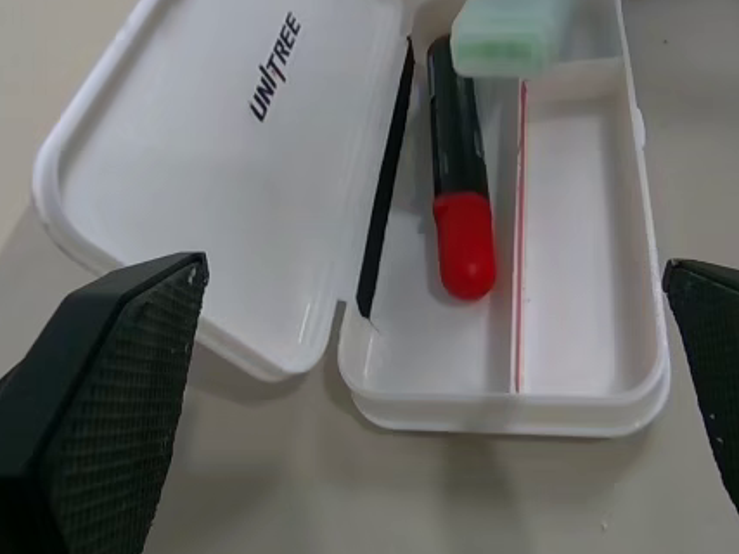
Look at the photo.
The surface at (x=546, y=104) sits 255 mm from the camera.
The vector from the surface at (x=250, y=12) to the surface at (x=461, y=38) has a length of 79 mm.
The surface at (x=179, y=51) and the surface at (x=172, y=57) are 4 mm apart.
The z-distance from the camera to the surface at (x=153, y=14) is 184 mm.
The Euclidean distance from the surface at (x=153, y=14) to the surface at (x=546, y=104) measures 145 mm.
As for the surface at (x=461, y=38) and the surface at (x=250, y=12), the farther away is the surface at (x=250, y=12).
